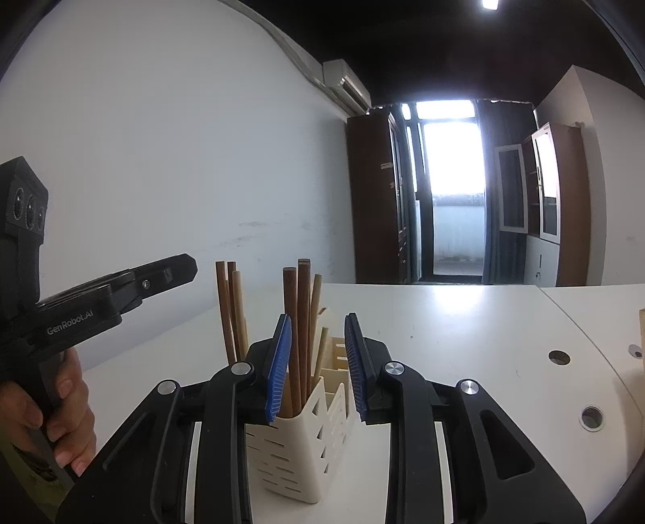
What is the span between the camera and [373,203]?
2.198 metres

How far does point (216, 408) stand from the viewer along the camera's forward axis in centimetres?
6.2

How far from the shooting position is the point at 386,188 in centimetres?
210.5

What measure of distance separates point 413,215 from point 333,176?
56.73 inches

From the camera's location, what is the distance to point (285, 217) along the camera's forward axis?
1.353m

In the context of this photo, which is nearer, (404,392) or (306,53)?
(404,392)

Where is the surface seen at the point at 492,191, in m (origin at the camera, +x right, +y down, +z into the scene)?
(2.008, -0.871, 2.337)

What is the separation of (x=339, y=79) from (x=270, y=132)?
3.455 feet

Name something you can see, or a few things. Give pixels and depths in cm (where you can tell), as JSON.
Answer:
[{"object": "brown chopsticks", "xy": [296, 335]}, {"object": "white table", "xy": [464, 335], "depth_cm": 49.3}, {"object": "cream slotted holder", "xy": [300, 456], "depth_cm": 14.1}]

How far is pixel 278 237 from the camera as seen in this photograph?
1.304 m

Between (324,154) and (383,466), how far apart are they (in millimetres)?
1886

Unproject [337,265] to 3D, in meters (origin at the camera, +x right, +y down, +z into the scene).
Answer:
(0.113, 0.003, 2.025)

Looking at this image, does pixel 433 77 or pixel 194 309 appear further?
pixel 433 77

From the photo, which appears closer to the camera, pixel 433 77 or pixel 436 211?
pixel 433 77

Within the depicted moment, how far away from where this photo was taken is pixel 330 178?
188.0cm

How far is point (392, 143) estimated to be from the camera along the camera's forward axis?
6.666 feet

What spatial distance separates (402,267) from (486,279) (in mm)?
1240

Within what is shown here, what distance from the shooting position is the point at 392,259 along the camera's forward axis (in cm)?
225.7
